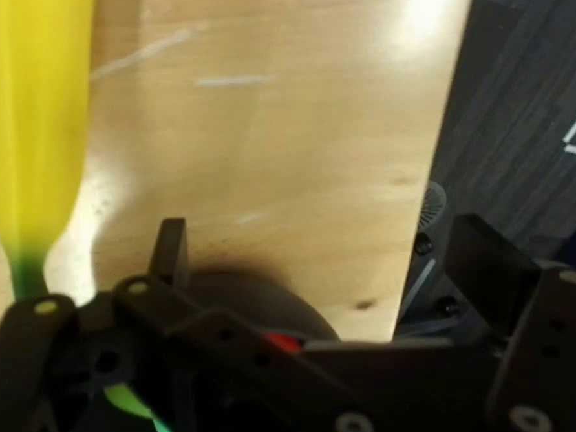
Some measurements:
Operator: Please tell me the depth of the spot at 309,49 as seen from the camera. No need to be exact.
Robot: ~21 centimetres
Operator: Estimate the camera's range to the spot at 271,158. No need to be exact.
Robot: ~24 centimetres
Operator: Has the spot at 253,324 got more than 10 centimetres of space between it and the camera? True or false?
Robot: True
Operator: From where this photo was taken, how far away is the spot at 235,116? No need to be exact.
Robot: ~22 centimetres
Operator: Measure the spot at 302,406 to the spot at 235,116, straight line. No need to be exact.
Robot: ~17 centimetres
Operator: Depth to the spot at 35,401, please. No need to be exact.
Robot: ~8 centimetres
